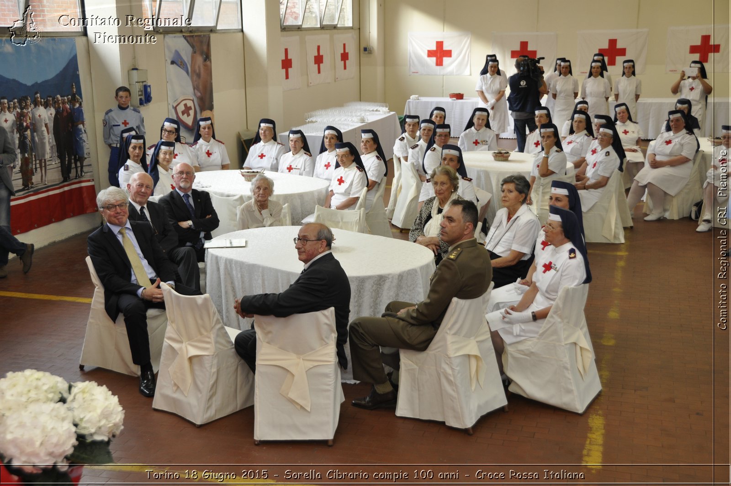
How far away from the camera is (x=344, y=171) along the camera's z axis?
22.5 feet

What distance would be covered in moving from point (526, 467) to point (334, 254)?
1853mm

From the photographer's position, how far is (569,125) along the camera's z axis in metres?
10.1

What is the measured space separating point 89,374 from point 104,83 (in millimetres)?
4354

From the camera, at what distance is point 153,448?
12.1 ft

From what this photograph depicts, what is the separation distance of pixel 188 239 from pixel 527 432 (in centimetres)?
305

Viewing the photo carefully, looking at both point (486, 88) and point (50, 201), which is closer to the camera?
point (50, 201)

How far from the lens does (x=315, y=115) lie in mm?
12039

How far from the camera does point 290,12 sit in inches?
485

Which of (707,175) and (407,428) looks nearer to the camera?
(407,428)

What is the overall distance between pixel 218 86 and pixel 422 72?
6.65 metres

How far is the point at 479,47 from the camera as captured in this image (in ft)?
49.7

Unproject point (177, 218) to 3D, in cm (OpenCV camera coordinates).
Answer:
(-148, -19, 564)

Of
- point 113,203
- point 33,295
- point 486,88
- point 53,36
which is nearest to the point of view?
point 113,203

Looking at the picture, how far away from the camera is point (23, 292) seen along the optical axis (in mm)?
6059

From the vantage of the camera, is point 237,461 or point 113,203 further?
point 113,203

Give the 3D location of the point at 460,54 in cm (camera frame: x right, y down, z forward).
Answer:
(201, -401, 1529)

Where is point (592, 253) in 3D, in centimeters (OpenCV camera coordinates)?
(228, 11, 722)

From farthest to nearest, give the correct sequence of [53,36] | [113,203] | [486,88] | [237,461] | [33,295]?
1. [486,88]
2. [53,36]
3. [33,295]
4. [113,203]
5. [237,461]

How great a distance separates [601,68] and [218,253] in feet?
31.4

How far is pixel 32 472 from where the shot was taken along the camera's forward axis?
1.78m

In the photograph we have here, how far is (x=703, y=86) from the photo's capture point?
40.6 feet

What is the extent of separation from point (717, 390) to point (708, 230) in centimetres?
418
